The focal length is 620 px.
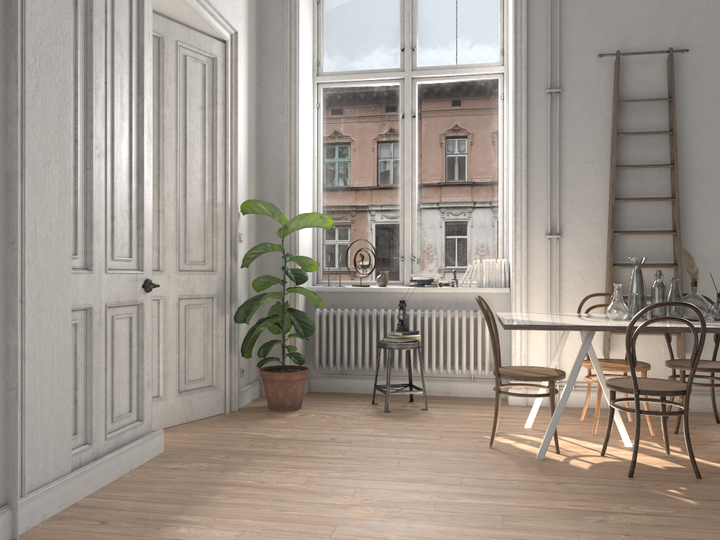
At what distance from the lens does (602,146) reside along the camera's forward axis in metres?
4.93

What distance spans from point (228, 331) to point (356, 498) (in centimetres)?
214

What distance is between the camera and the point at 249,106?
17.1 ft

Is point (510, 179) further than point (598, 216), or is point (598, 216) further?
point (510, 179)

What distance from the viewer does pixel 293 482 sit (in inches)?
124

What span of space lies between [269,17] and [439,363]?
3321 mm

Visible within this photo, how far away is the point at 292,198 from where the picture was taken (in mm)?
5363

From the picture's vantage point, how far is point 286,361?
5.35m

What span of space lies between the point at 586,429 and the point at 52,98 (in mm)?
3731

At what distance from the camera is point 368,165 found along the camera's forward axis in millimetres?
5770

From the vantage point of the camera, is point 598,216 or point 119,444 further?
point 598,216

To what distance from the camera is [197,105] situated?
4.51m

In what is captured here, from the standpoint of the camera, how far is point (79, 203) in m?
3.01

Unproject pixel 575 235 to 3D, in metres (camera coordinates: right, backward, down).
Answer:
(1.72, -4.96, -0.32)

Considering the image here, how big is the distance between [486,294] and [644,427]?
1631mm

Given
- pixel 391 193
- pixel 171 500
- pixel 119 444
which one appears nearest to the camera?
pixel 171 500

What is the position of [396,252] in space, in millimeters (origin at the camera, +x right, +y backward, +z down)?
(332, -5724, -214)

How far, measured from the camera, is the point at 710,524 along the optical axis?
2.63m

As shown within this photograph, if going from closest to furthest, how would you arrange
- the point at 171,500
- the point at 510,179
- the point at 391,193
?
the point at 171,500 < the point at 510,179 < the point at 391,193

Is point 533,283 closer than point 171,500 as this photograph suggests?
No

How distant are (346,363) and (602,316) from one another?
221 centimetres

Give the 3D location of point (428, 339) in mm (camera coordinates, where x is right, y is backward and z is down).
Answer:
(589, -5354, 549)

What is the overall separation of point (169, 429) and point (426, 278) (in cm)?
244
